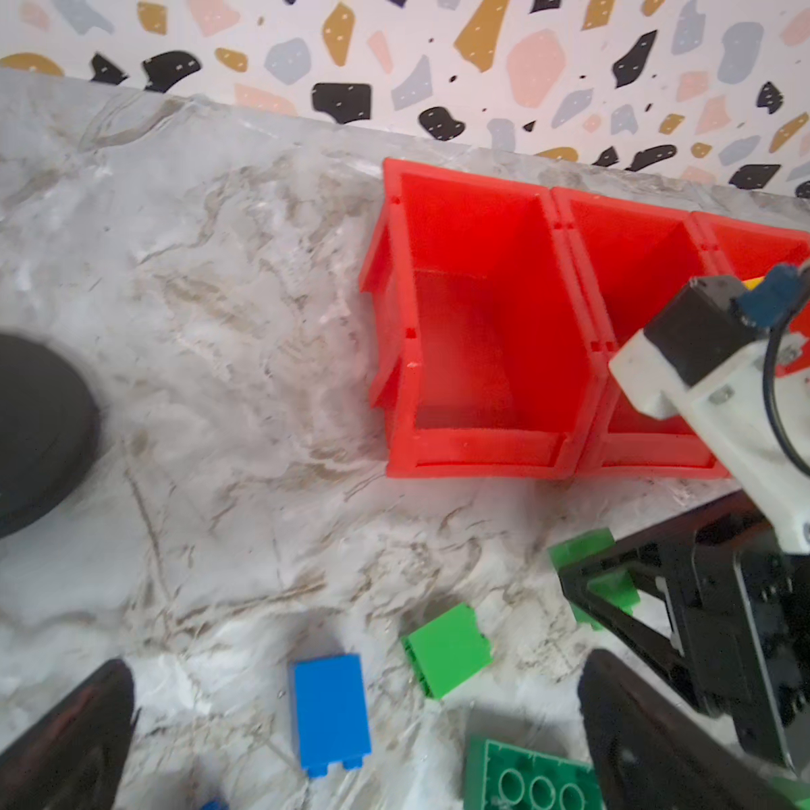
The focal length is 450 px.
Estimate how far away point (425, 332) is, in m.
0.336
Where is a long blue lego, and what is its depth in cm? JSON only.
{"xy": [329, 701], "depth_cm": 20.3}
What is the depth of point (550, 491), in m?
0.308
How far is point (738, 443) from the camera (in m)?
0.158
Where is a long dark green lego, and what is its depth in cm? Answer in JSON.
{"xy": [514, 777], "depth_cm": 22.0}
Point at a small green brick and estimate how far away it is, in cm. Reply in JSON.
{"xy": [446, 648], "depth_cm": 23.9}
